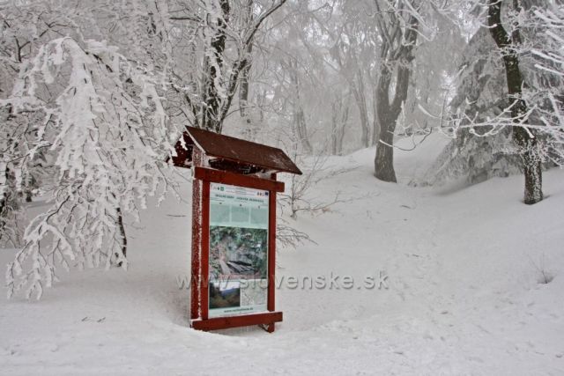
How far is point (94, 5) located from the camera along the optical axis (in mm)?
6156

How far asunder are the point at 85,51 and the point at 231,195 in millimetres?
2153

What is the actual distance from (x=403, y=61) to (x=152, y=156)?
1207 cm

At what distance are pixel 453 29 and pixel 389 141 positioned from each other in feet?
13.9

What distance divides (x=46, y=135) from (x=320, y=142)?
24431 millimetres

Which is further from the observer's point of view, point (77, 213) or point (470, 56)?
point (470, 56)

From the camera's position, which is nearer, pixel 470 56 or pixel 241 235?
pixel 241 235

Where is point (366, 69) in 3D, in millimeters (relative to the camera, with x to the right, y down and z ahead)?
(3501, -4949, 18125)

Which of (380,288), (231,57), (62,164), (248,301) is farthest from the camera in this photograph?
(231,57)

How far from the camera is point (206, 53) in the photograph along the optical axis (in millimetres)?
5754

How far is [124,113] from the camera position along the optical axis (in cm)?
420

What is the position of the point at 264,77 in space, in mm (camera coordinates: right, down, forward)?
(-478, -3088, 12117)

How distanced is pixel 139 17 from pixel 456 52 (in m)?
12.9

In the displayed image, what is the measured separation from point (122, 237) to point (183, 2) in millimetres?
3884

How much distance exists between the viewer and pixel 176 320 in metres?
4.92

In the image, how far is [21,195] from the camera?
7.19 meters

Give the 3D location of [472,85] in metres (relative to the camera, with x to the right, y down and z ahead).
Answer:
(5.20, -2.79, 11.88)

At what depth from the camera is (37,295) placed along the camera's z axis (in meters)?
4.43

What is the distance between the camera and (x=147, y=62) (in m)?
5.58

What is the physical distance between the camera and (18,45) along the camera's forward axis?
17.2 feet

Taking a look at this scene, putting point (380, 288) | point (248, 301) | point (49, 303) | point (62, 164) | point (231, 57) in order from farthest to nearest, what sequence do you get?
1. point (231, 57)
2. point (380, 288)
3. point (248, 301)
4. point (49, 303)
5. point (62, 164)

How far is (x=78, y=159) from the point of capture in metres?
3.65
